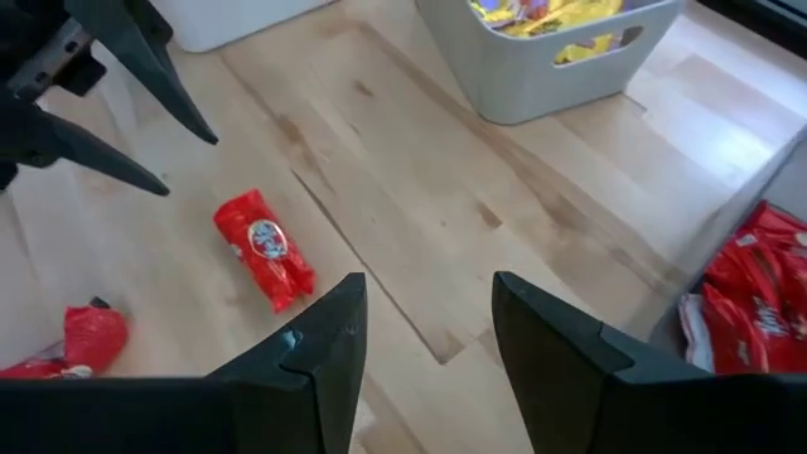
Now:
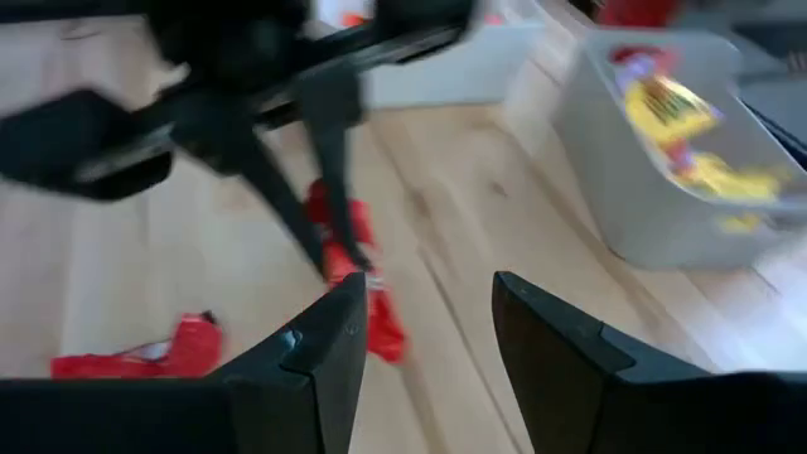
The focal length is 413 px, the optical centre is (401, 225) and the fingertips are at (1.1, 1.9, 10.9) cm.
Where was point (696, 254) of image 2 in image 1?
[558, 96]
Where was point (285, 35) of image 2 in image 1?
out of view
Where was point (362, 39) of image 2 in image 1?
out of view
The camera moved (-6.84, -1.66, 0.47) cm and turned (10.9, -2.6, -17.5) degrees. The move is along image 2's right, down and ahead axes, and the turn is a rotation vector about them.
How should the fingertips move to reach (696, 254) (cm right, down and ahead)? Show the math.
Same point in image 1: (558, 96)
Lens distortion: small
Without the rotation = (558, 96) rotated by (-10.9, 2.6, 17.5) degrees = (594, 230)
Disparity in x = 594 − 696 = -102 px
Pixels from centre = 594 − 401 = 193 px
Depth = (focal length × move right − pixels from centre × move ahead) / disparity = (413 × (-6.84) − 193 × 0.47) / (-102) = (-2824.92 − 90.71) / (-102) = -2915.63 / (-102) = 28.6 cm
Right of the camera ≈ 20.8 cm
Down from the camera ≈ 2.0 cm
From the fingertips = (right, down, depth) − fingertips = (20.8, 2.0, 28.6) − (1.1, 1.9, 10.9) = (19.7, 0.1, 17.7) cm
Between the fingers? no
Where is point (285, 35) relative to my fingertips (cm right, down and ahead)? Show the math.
Same point in image 1: out of view, so can't triangulate
Depth by eye ≈ 15.2 cm
Right of the camera = (x − centre x) × depth / focal length = (285 − 401) × 15.2 / 413 = -4.3 cm
Down from the camera = (y − centre y) × depth / focal length = (35 − 225) × 15.2 / 413 = -7.0 cm
From the fingertips = (right, down, depth) − fingertips = (-4.3, -7.0, 15.2) − (1.1, 1.9, 10.9) = (-5.4, -8.9, 4.3) cm
Between the fingers? no
